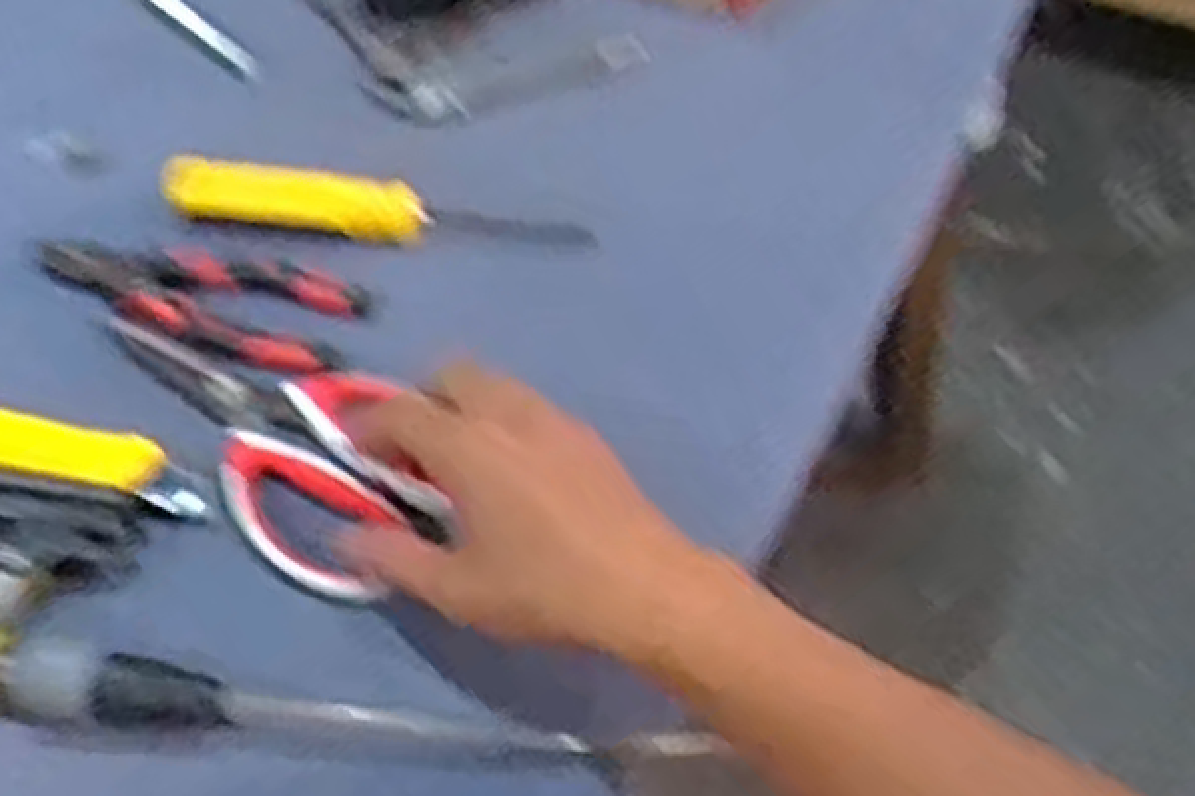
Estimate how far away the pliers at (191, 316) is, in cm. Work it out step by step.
Edge pixels: (36, 250), (316, 373)
Actual size parallel to the image plane ≈ 13.6 cm
Apparent size = √((316 - 36)² + (373 - 250)²) = 306 px
Focal length ≈ 1370 px
Depth = focal length × actual size / apparent size = 1370 × 13.6 / 306 = 60.9 cm
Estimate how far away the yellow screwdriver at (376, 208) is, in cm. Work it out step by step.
Edge pixels: (158, 183), (595, 238)
Actual size parallel to the image plane ≈ 20.4 cm
Apparent size = √((595 - 158)² + (238 - 183)²) = 440 px
Depth = focal length × actual size / apparent size = 1370 × 20.4 / 440 = 63.5 cm
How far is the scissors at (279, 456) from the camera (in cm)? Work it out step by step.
Edge pixels: (107, 318), (448, 535)
Actual size parallel to the image plane ≈ 16.7 cm
Apparent size = √((448 - 107)² + (535 - 318)²) = 404 px
Depth = focal length × actual size / apparent size = 1370 × 16.7 / 404 = 56.6 cm
